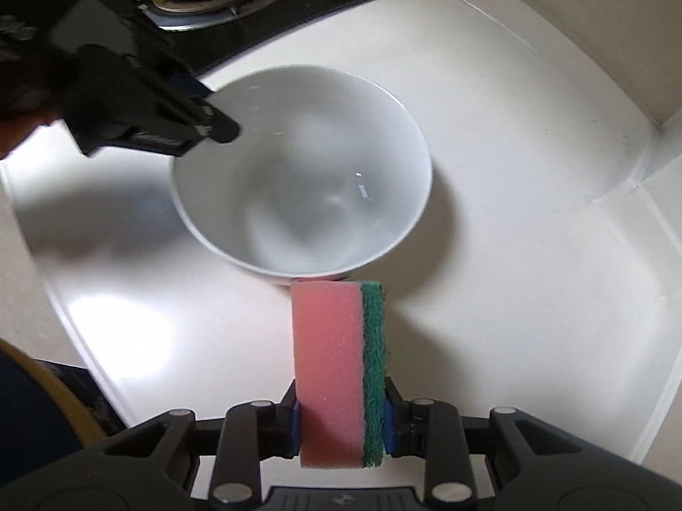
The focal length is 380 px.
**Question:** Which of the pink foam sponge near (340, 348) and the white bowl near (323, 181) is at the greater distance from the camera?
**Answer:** white bowl

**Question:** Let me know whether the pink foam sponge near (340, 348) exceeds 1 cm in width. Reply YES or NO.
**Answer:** YES

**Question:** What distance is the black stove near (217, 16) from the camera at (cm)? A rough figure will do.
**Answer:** 31

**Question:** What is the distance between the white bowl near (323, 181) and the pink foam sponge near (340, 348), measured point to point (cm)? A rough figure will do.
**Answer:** 19

